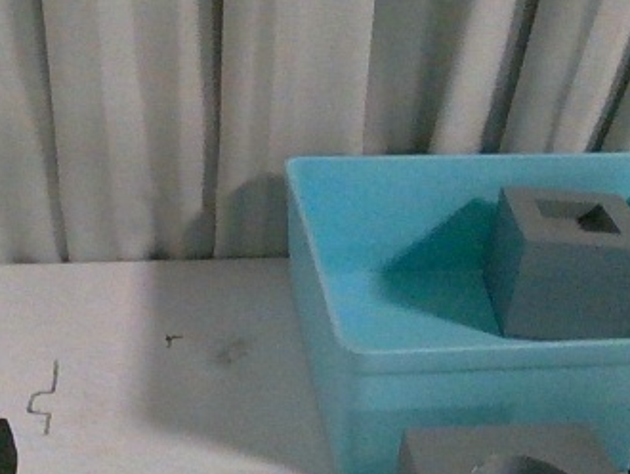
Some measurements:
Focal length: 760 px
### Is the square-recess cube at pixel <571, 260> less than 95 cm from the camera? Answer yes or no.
Yes

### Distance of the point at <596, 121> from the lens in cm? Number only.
63.4

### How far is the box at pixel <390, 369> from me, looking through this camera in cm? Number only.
37.8

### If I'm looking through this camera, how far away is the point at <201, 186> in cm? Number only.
59.8

